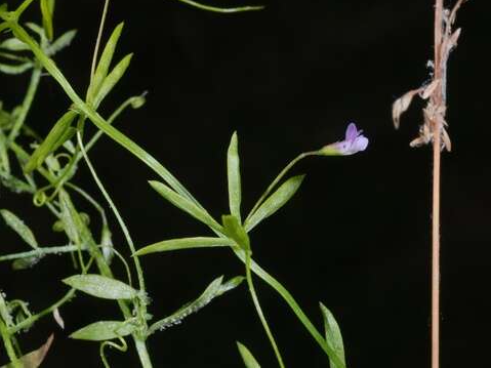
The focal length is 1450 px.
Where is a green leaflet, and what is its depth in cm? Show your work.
Location: (183, 244)
Edges: (135, 251), (230, 240)
Apparent size = √((230 - 135)² + (251 - 240)²) = 96 px
Real size ≈ 1.2 cm
Distance from the camera = focal length · real size / apparent size = 1450 · 1.2 / 96 = 18.1 cm
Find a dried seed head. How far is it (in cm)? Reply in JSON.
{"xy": [402, 106], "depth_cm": 17.0}
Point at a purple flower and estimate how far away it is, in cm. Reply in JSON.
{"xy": [348, 144], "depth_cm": 18.4}
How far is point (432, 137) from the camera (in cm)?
17.2
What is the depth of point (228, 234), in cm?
17.6
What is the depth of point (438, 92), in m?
0.17
